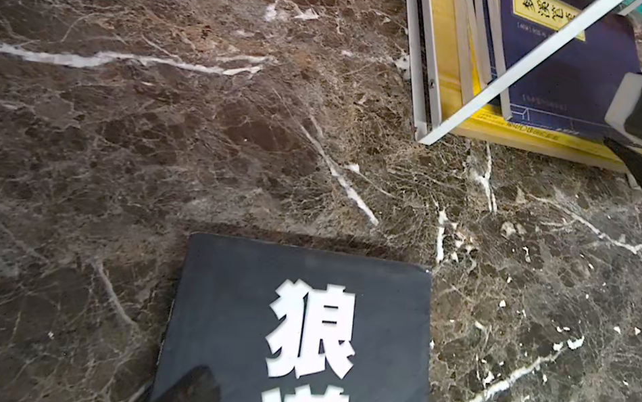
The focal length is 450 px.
**Is pixel x=244, y=256 out past 12 centimetres from the camera?**
yes

**What is the depth value of pixel x=138, y=11? Write numbers in words.**
thirty-two centimetres

**Can you tell me whether pixel x=379, y=259 or pixel x=524, y=227 is closer to the camera?**
pixel x=379, y=259

**i need the depth for pixel x=269, y=315
Write numbers in words.**
twenty-seven centimetres

**Depth comparison between pixel x=390, y=60 and pixel x=616, y=102: which is farther?**
pixel x=390, y=60

**what's the real distance pixel x=616, y=102 to pixel x=269, y=315
Write numbers in words.**
twenty-two centimetres

